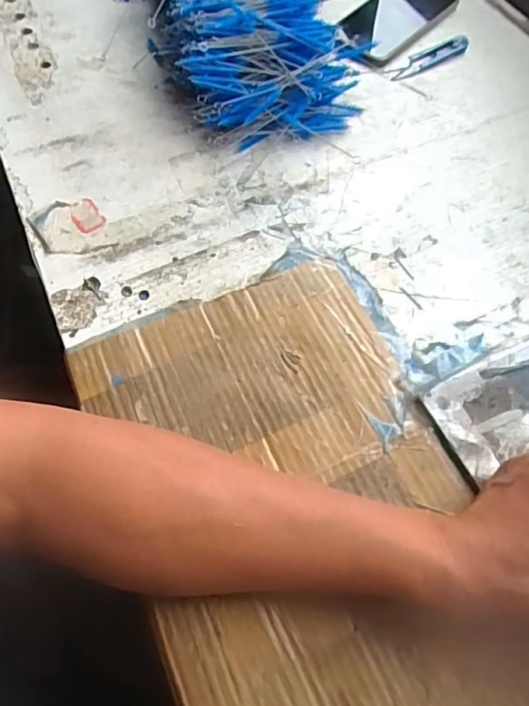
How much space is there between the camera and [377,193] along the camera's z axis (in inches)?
19.08

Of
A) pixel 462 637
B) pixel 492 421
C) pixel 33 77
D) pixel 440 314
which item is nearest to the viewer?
pixel 462 637

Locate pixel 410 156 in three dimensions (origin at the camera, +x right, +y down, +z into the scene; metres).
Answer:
(0.137, -0.187, 0.508)

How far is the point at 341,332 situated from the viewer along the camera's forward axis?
41.4 cm

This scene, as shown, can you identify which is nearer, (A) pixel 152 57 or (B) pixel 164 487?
(B) pixel 164 487

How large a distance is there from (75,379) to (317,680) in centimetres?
24.1

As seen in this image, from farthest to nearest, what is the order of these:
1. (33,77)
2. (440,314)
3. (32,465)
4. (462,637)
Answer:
1. (33,77)
2. (440,314)
3. (462,637)
4. (32,465)

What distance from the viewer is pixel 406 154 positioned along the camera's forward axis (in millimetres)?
509

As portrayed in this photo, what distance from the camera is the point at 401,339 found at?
419 millimetres

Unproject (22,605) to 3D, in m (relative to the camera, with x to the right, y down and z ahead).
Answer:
(-0.176, 0.181, 0.407)

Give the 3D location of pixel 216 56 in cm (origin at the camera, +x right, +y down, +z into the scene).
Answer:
(-4.4, -27.1, 46.8)

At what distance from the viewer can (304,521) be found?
0.303 m

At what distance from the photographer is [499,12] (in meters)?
0.625

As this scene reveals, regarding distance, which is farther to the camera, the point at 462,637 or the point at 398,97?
the point at 398,97

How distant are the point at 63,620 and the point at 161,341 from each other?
21.2cm

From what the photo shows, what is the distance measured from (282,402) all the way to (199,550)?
0.125 metres

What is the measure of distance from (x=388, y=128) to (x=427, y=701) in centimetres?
45.3

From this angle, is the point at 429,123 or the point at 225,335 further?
the point at 429,123

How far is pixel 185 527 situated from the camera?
29.8cm

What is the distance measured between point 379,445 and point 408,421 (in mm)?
28

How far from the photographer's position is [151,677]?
0.404 meters

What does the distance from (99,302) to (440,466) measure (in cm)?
27.4

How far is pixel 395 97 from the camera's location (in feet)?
1.796
